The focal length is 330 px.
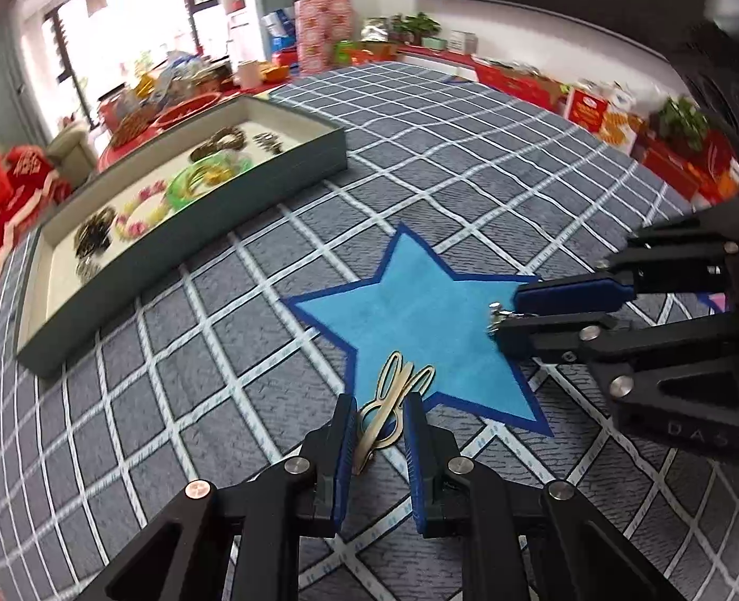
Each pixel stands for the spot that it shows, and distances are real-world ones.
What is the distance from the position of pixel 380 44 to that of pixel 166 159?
227.1cm

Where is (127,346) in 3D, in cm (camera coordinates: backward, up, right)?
(-15.5, -2.5, -14.5)

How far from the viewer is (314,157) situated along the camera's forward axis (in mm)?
213

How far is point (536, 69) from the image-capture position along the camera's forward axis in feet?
4.400

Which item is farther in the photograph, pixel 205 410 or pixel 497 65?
pixel 497 65

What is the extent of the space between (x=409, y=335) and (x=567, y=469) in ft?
0.311

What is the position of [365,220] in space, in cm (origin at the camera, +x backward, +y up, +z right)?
(-19.8, 5.0, -0.3)

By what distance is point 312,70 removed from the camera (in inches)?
80.83

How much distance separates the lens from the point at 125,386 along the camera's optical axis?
13.8 cm

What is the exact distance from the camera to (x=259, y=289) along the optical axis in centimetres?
17.1

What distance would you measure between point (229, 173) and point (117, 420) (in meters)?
0.198

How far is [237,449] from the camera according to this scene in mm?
120

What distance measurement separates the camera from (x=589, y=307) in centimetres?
12.1

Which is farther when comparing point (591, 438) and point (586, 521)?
point (591, 438)

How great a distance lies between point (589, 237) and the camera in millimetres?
185

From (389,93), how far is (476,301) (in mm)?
341

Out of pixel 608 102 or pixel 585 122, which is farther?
pixel 585 122

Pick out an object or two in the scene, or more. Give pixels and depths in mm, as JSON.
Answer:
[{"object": "blue star mat", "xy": [419, 306], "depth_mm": 159}, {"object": "gold hair clip", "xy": [393, 407], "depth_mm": 129}]
